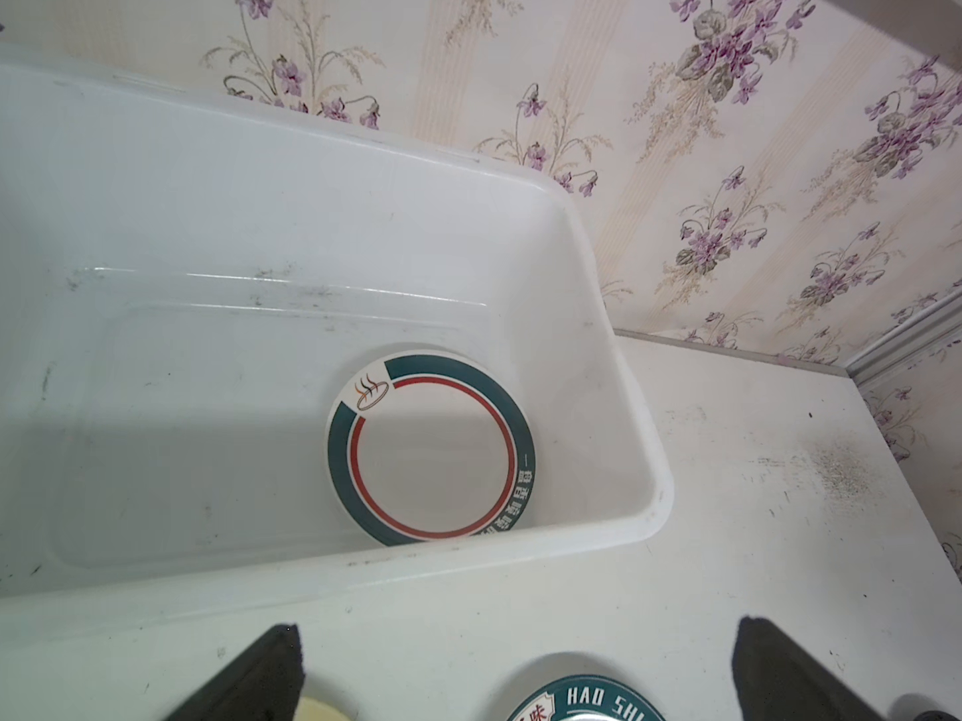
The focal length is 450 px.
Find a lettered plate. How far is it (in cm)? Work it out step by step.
Pixel: (431, 451)
Opposite edges: (328, 455), (530, 435)
Size in the image = sqrt((530 - 328)^2 + (455 - 435)^2) = 203 px
True size ≈ 17.1 cm
Depth = focal length * true size / size in the image = 450 * 17.1 / 203 = 37.9 cm
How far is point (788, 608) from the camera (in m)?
0.46
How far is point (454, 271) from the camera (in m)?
0.45
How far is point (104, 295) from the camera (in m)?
0.36
